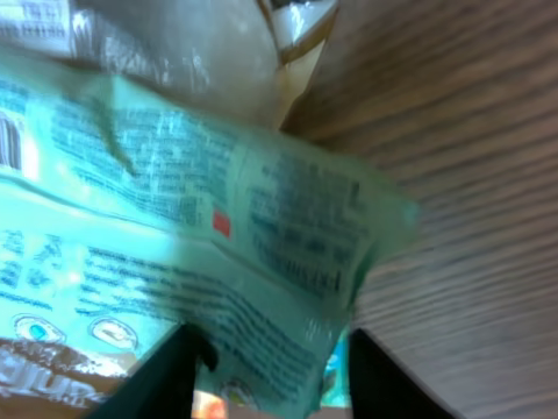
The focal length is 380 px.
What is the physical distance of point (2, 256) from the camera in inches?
4.00

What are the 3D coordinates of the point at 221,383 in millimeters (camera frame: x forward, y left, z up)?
(90, 14, -42)

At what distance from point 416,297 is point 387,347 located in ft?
0.105

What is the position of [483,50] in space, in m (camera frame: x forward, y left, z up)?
(0.122, -0.067, 0.052)

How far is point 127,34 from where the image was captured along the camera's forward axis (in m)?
0.126

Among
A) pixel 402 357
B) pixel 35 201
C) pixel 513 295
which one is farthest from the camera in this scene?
pixel 402 357

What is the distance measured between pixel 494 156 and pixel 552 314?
81mm

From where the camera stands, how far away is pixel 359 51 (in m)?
0.126

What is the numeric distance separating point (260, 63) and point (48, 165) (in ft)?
0.237

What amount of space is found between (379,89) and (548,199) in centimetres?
7.7

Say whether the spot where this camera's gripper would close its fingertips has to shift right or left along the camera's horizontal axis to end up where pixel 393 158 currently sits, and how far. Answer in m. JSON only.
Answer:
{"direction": "right", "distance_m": 0.042}

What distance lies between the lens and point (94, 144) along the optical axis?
0.106 metres

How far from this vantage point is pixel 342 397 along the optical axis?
15.3 centimetres

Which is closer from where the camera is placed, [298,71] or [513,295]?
[298,71]

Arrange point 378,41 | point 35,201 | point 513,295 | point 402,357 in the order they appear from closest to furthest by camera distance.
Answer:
point 35,201
point 378,41
point 513,295
point 402,357

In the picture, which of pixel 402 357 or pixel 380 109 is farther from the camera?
pixel 402 357

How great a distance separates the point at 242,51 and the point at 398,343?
14.5 cm

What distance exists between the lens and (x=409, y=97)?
13.1 centimetres

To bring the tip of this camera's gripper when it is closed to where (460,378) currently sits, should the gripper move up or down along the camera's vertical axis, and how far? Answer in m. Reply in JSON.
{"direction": "down", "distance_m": 0.048}

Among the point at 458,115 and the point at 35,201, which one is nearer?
the point at 35,201

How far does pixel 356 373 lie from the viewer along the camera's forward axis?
0.274ft

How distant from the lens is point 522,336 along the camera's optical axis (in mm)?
168

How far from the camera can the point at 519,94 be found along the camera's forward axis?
0.126 metres

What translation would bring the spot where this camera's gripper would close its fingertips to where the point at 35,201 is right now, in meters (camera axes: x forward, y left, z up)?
(0.008, 0.067, 0.036)

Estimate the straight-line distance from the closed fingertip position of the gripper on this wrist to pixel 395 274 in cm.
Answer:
8.4

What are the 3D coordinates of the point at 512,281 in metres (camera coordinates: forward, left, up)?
(0.156, -0.098, -0.030)

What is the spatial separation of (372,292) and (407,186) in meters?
0.052
